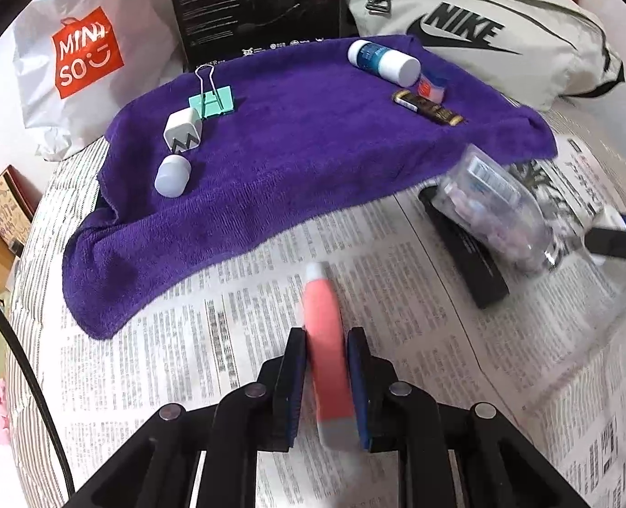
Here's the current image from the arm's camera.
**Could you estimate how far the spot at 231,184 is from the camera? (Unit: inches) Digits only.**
5.0

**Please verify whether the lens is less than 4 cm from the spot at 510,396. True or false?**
false

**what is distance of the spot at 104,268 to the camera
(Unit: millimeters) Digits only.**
115

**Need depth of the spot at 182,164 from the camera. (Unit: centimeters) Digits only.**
16.4

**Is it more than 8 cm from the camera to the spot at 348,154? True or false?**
true

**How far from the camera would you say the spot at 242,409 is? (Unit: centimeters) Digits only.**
6.6

